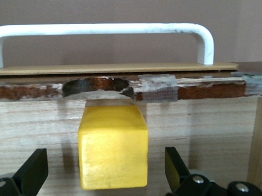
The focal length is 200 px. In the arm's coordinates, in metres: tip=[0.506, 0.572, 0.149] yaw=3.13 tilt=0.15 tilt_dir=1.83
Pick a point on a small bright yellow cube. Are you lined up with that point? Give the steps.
Small bright yellow cube: at (113, 145)
Spot straight below the gripper: (106, 151)
Error right in the picture ≈ 0.005 m
Error up in the picture ≈ 0.019 m
Picture right, in the arm's axes = (cos(yaw), sin(yaw)) = (cos(3.13), sin(3.13)) = (-1.000, 0.012)
Picture up, in the arm's axes = (-sin(yaw), cos(yaw)) = (-0.012, -1.000)
Move = error right × picture right + error up × picture up = 0.005 × (-1.000, 0.012) + 0.019 × (-0.012, -1.000) = (-0.005, -0.019) m
Goal = tip + move = (0.506, 0.572) + (-0.005, -0.019) = (0.501, 0.553) m
Length of the move = √((-0.005)² + (-0.019)²) = 0.01965 m
Lined up (within 0.02 m)? 0.01965 < 0.02, so yes
